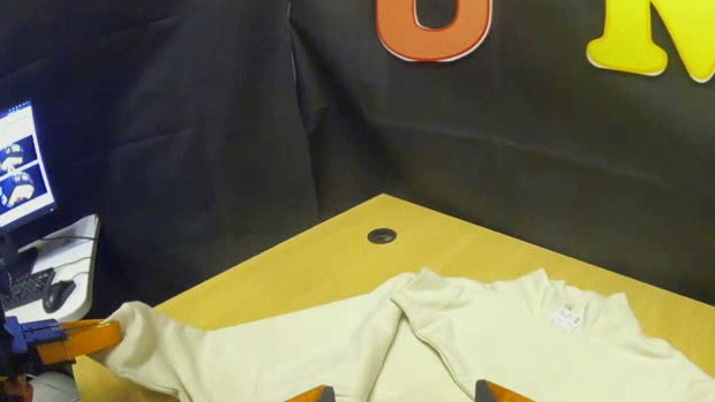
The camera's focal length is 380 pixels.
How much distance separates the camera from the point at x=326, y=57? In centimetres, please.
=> 86.9
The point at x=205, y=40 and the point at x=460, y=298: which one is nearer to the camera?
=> point at x=460, y=298
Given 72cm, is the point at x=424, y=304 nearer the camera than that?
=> Yes
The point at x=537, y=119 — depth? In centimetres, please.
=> 53.8
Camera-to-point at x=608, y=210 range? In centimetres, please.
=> 49.1
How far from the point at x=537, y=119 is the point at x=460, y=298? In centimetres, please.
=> 34.9
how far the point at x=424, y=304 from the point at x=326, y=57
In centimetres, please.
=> 71.3
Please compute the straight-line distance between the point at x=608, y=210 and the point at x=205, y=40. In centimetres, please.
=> 101.0
